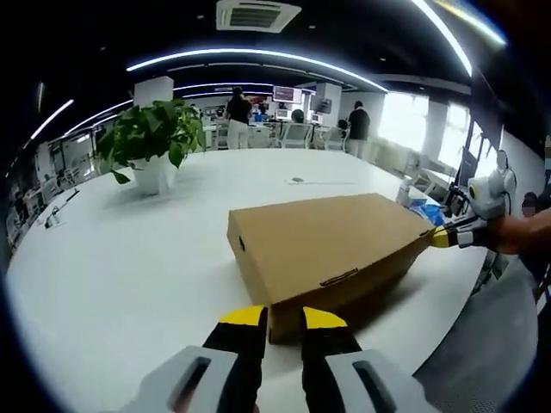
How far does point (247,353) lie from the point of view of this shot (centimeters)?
6.1 centimeters
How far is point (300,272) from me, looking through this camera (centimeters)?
13.9 centimeters
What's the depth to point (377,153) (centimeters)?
410.0 centimeters
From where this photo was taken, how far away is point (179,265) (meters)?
0.259 meters
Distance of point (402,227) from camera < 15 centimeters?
no
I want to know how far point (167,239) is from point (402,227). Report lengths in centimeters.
40.8 centimeters
